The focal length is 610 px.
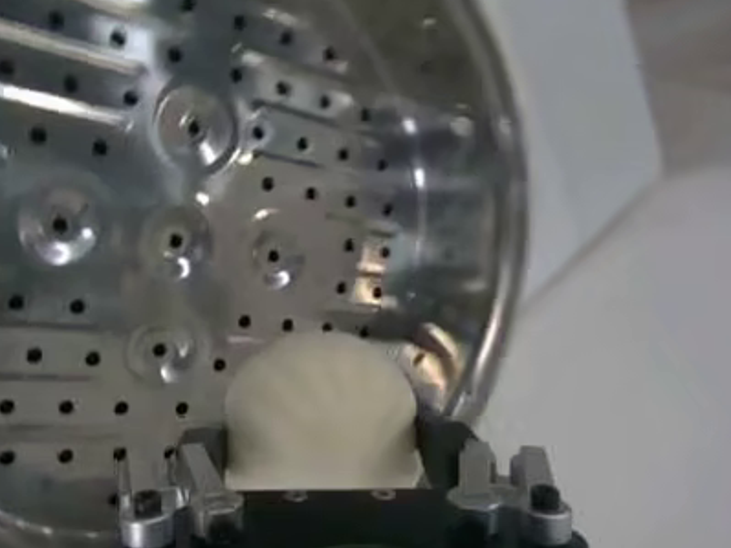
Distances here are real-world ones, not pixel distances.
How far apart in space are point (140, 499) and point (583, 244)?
602 millimetres

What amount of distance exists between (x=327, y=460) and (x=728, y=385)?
0.383m

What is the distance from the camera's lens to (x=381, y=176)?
13.16 inches

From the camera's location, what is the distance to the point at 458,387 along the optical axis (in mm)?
302

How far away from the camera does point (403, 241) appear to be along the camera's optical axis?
34.2 cm

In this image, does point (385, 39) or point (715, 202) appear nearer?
point (385, 39)

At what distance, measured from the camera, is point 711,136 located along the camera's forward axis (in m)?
0.773

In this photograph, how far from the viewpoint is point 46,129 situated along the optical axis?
236 mm

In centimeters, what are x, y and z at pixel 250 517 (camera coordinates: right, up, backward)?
(-2.9, -6.2, -14.9)

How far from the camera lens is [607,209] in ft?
2.243

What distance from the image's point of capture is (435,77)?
0.994 feet

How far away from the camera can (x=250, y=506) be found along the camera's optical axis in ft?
0.502

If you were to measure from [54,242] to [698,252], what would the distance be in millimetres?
579

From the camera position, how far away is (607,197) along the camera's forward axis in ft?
2.233

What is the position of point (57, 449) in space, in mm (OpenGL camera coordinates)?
(-136, -78, -251)

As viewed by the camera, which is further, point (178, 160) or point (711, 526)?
point (711, 526)

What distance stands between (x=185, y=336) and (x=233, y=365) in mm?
31

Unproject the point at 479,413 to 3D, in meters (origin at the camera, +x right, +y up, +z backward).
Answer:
(0.055, -0.068, -0.301)

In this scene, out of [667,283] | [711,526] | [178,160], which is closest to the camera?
[178,160]

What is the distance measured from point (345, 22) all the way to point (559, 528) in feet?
0.816

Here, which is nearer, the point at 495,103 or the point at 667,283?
the point at 495,103

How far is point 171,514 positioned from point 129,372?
0.442 ft

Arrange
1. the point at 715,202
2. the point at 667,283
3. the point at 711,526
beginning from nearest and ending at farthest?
the point at 711,526, the point at 667,283, the point at 715,202
